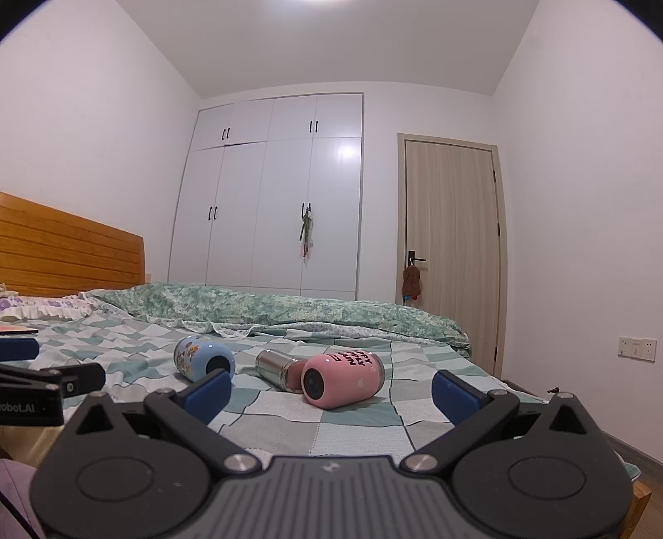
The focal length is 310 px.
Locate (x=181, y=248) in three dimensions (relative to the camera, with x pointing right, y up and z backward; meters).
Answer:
(-1.397, 0.452, -2.515)

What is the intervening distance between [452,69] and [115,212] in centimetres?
302.4

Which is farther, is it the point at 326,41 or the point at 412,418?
the point at 326,41

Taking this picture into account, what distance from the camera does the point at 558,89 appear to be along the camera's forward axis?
118.5 cm

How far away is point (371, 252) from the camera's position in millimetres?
2328

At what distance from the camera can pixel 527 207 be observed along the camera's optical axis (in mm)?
1866

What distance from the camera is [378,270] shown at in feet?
7.600

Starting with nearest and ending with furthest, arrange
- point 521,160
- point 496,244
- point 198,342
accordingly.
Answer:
point 198,342 < point 521,160 < point 496,244

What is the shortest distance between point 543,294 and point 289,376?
187.8 centimetres

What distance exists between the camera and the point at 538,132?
1559mm

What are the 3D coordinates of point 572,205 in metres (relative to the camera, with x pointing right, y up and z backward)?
(1.338, 0.525, -1.306)

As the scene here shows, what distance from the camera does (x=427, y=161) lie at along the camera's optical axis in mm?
2302

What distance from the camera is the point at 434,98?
7.596ft

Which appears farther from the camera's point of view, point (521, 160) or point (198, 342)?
point (521, 160)

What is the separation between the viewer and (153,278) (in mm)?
2318

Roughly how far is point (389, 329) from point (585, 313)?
3.643ft

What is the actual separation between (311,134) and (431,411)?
2.596 meters

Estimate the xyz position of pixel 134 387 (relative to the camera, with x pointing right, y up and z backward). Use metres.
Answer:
(-0.292, -0.128, -0.363)

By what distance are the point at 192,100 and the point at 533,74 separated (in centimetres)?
308.0

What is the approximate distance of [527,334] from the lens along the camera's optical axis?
1857mm

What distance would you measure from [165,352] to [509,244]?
2.441m

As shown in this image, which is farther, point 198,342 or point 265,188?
point 265,188

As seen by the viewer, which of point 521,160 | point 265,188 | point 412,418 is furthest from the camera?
point 265,188
